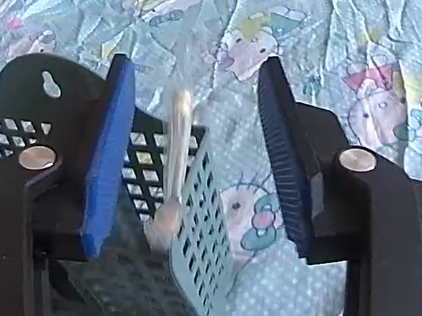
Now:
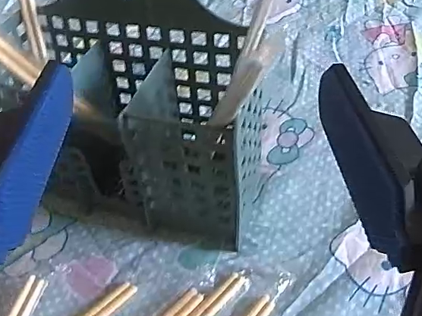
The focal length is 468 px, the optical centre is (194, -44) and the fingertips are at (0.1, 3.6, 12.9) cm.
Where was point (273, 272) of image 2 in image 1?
out of view
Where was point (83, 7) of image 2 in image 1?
[14, 108]
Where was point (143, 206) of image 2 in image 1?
[102, 308]
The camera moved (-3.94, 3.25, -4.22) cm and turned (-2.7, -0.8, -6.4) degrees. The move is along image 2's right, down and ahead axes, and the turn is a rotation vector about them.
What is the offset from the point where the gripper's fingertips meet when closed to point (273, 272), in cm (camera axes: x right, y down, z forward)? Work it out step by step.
Same point in image 1: out of view, so can't triangulate
Estimated depth ~ 22.7 cm
Right of the camera ~ 4.6 cm
Down from the camera ~ 18.8 cm
Offset = (right, down, depth) - fingertips = (4.6, 18.8, 22.7) - (0.1, 3.6, 12.9) = (4.5, 15.2, 9.8) cm
Between the fingers? no
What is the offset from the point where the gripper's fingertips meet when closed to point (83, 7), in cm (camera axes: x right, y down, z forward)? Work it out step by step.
Same point in image 1: (14, 108)
Lens distortion: too large to triangulate
Estimated depth ~ 30.4 cm
Right of the camera ~ -7.4 cm
Down from the camera ~ 3.5 cm
Offset = (right, down, depth) - fingertips = (-7.4, 3.5, 30.4) - (0.1, 3.6, 12.9) = (-7.5, -0.1, 17.5) cm
Between the fingers? no
